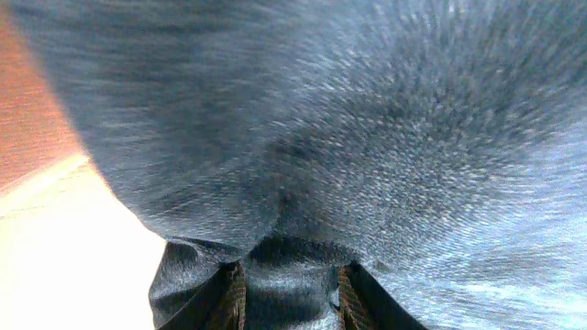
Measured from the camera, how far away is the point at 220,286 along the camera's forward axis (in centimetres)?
7.2

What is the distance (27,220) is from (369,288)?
0.648 ft

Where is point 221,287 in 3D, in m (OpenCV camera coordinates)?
(-0.018, 0.029, 0.071)

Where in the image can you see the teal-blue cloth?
(303,137)

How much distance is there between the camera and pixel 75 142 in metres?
0.147

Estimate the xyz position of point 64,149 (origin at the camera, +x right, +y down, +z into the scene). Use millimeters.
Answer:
(-116, -8, 149)

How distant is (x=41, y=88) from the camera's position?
133mm

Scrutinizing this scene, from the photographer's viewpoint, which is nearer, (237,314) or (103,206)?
(237,314)

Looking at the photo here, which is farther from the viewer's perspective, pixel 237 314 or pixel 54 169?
pixel 54 169

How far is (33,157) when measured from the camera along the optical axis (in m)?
0.150

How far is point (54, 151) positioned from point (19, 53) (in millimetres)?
47

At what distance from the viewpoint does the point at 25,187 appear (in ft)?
0.518

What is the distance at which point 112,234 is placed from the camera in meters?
0.178

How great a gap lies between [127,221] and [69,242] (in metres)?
0.042

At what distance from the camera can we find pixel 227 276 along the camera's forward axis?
0.254 feet

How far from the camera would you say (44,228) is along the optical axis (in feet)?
0.565

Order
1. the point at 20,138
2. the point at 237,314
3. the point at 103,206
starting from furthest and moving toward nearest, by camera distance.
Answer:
the point at 103,206, the point at 20,138, the point at 237,314

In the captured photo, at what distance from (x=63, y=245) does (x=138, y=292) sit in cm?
5.6
